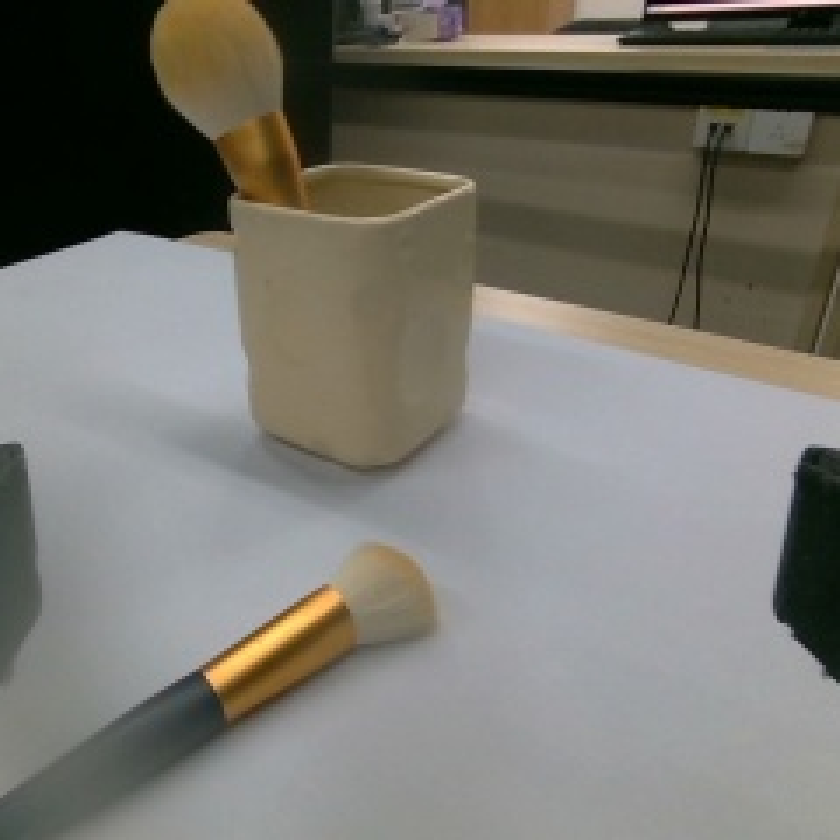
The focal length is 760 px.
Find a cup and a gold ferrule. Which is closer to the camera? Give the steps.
Cup: pixel (358, 264), depth ≈ 27.0 cm
Gold ferrule: pixel (306, 638), depth ≈ 22.2 cm
Depths: 22.2 < 27.0
Closer to the camera: gold ferrule
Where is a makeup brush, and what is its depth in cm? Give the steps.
Position in the image: (215, 47)
Edges: (182, 112), (282, 94)
Span in the image = √((282 − 182)² + (112 − 94)²) = 102 px
Actual span ≈ 3.8 cm
Distance = focal length × actual span / span in the image = 760 × 3.8 / 102 = 28.3 cm
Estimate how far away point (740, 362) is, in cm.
44.7
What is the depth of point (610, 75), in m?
1.02
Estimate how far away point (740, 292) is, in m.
1.38
